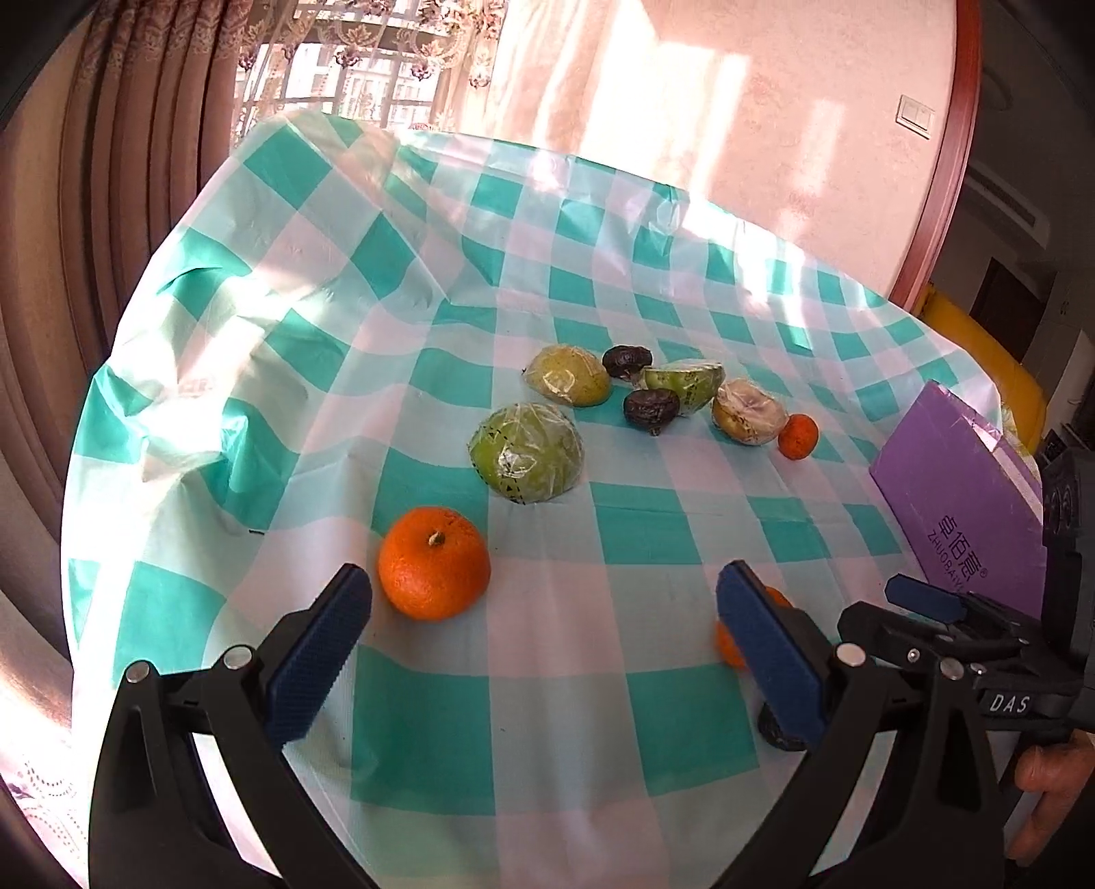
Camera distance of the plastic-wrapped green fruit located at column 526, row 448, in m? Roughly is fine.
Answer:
0.21 m
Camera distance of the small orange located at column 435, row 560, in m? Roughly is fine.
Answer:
0.14 m
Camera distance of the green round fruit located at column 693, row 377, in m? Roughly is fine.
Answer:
0.28 m
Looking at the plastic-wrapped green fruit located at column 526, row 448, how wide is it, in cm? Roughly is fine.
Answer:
5 cm
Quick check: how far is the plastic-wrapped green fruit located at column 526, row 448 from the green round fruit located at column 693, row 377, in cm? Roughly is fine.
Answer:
14 cm
